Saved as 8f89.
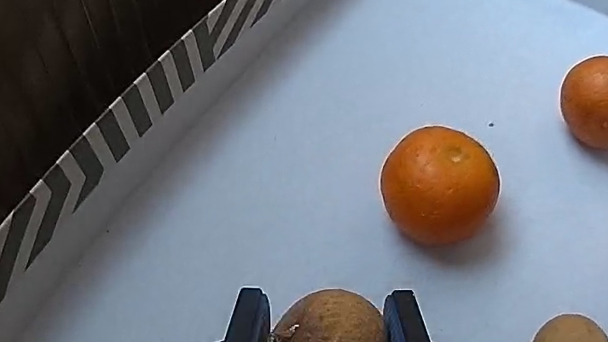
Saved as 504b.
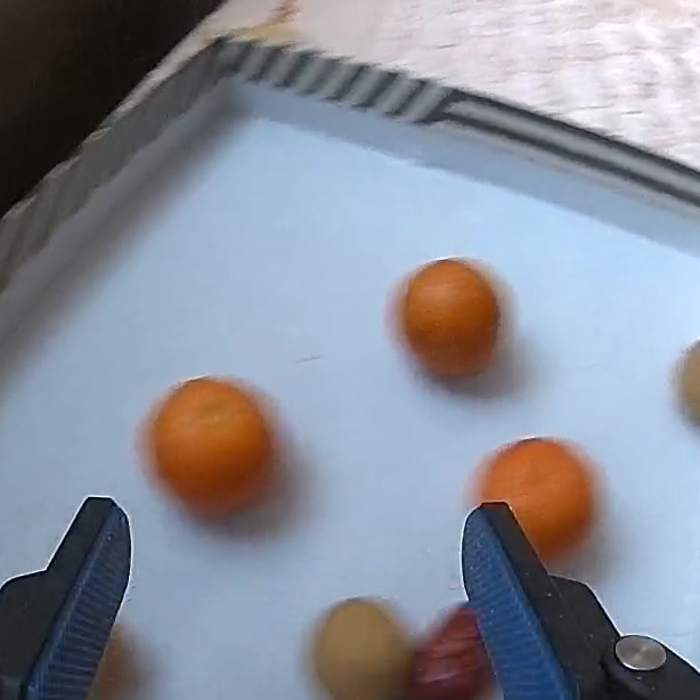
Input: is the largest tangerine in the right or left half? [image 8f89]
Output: Right.
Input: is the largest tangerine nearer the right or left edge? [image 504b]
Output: Left.
